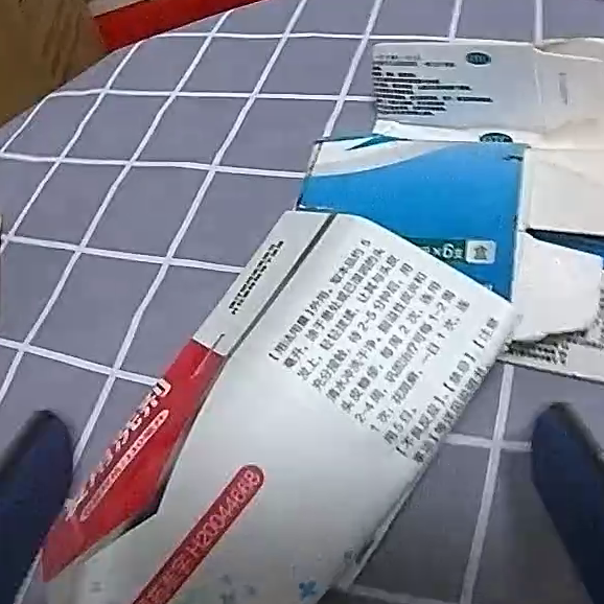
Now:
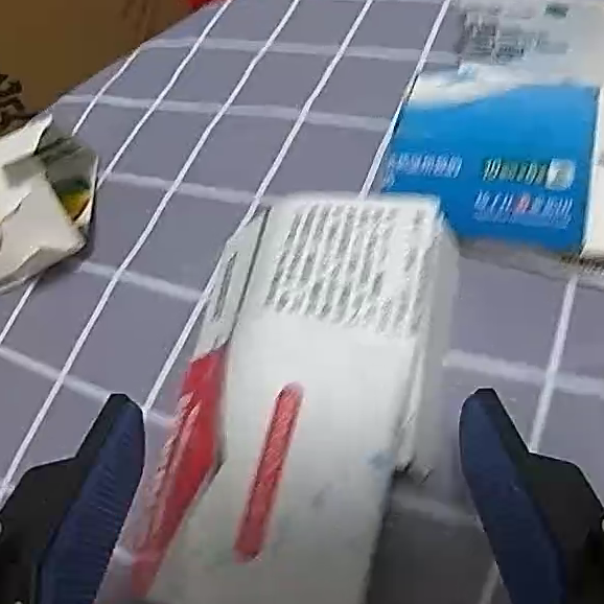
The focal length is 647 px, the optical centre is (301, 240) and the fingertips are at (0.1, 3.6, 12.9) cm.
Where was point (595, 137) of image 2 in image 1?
[519, 208]
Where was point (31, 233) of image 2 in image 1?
out of view
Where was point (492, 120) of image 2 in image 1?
[409, 185]
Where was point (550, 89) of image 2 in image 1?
[472, 148]
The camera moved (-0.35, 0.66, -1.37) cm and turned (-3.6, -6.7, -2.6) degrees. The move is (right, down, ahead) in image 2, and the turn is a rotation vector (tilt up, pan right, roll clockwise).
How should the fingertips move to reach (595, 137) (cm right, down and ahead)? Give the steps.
Match in image 1: (519, 208)
Lens distortion: too large to triangulate
Estimated depth ≈ 14.8 cm
Right of the camera ≈ 7.3 cm
Down from the camera ≈ -2.6 cm
From the fingertips = (right, down, depth) - fingertips = (7.3, -2.6, 14.8) - (0.1, 3.6, 12.9) = (7.2, -6.2, 1.9) cm
Between the fingers? no
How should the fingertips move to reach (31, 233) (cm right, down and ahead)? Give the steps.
Match in image 1: out of view, so can't triangulate
Estimated depth ≈ 19.7 cm
Right of the camera ≈ -8.8 cm
Down from the camera ≈ -0.2 cm
From the fingertips = (right, down, depth) - fingertips = (-8.8, -0.2, 19.7) - (0.1, 3.6, 12.9) = (-8.9, -3.8, 6.8) cm
Between the fingers? no
